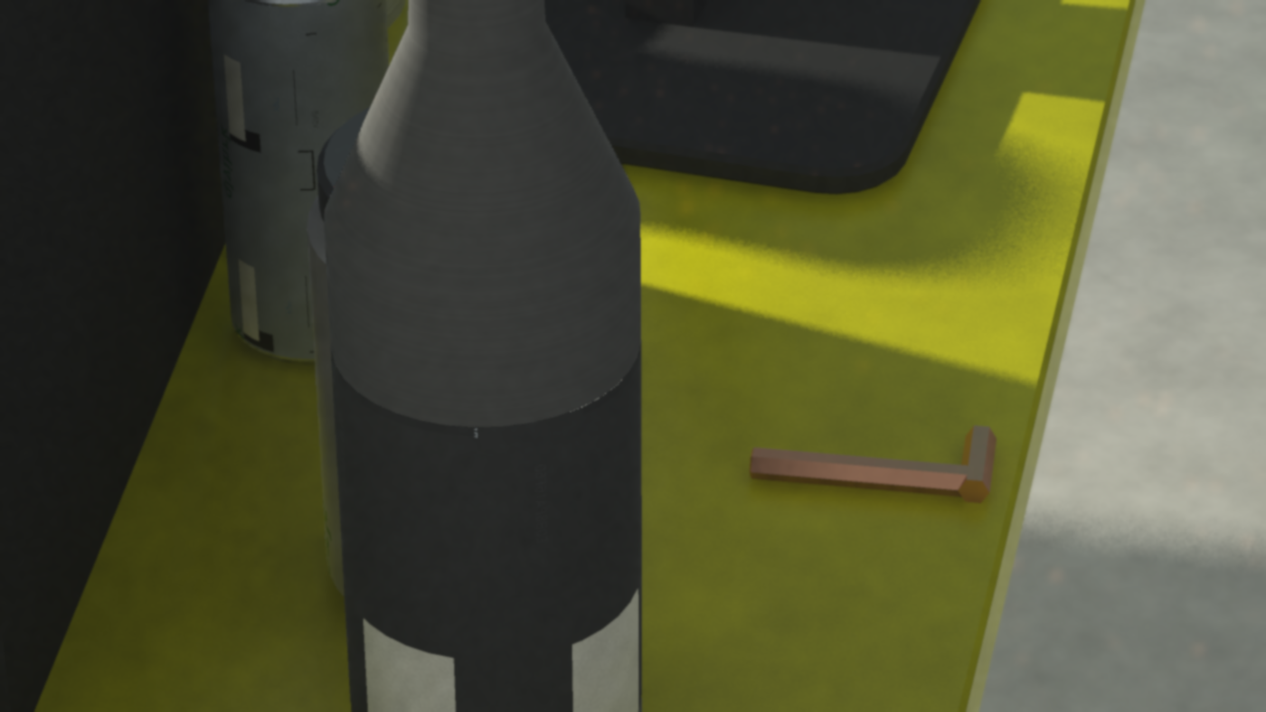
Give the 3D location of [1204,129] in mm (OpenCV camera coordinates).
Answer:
(430, -170, 2912)

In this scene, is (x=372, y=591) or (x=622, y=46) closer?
(x=372, y=591)

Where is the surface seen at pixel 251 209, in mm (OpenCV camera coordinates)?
(-116, -45, 1176)

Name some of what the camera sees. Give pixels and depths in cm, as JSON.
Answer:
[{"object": "hex key", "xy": [886, 471], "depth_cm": 114.6}]

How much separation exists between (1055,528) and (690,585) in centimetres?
140.6

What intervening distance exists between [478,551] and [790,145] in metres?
0.39

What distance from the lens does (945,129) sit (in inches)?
52.17

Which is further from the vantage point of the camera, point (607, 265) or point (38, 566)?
point (38, 566)

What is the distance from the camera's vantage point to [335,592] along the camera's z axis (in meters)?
1.11

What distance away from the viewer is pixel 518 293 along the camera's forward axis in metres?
0.90

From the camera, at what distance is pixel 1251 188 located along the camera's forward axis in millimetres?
2842

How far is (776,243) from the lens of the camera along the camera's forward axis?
49.79 inches

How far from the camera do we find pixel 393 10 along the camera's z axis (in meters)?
1.39

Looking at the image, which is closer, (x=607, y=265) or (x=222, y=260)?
(x=607, y=265)

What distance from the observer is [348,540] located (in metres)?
0.96

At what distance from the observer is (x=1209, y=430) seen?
258.5 cm

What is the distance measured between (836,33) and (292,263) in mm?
265

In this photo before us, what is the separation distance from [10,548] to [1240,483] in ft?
5.28
